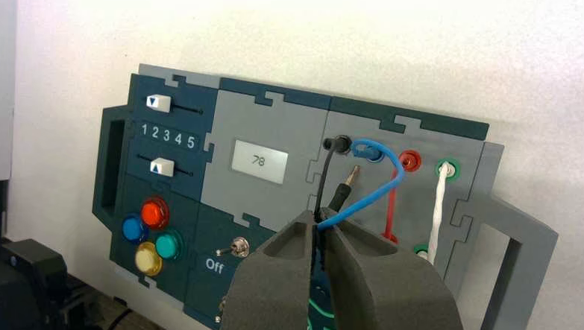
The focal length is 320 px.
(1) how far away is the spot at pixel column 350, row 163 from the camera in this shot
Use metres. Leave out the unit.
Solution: 0.218
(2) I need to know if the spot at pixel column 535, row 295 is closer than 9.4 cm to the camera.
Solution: no
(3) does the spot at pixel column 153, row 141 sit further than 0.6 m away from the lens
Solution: no
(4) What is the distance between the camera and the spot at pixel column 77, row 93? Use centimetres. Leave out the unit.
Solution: 48.7
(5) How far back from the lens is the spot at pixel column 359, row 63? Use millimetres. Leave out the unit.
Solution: 296
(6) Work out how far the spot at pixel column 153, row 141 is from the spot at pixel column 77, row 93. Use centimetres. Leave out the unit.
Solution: 28.7
